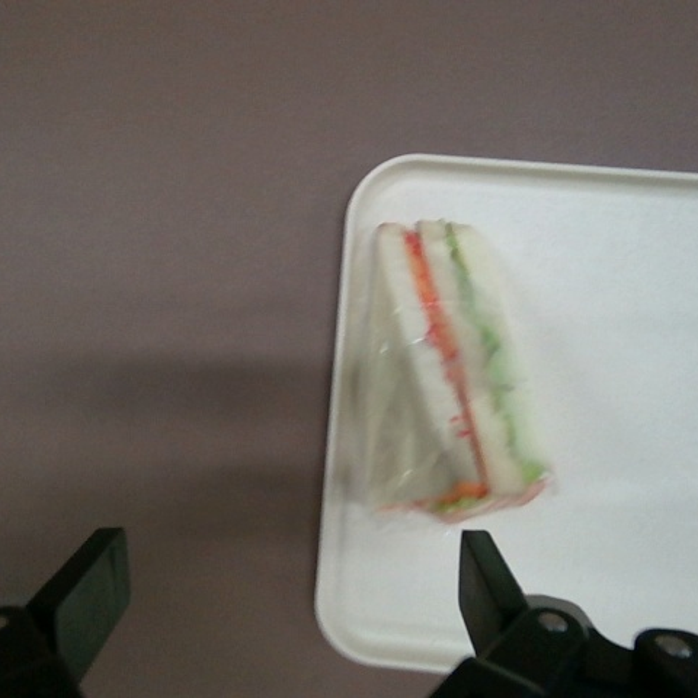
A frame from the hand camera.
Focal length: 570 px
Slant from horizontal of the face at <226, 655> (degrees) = 0 degrees
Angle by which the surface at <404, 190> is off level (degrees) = 1 degree
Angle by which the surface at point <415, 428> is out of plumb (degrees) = 14 degrees
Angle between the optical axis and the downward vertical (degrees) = 5 degrees
